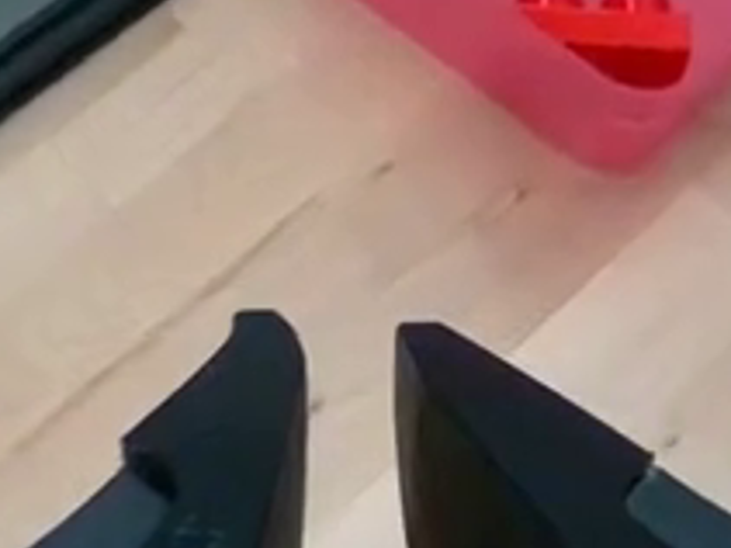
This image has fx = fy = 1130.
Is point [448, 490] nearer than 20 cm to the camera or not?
Yes.
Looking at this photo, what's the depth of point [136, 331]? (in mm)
Around 400 mm.
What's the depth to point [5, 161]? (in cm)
That's 43 cm.
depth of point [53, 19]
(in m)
Around 0.44 m.
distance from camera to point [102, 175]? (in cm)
43 cm or so.
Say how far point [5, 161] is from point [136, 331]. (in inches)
Looks like 4 in.
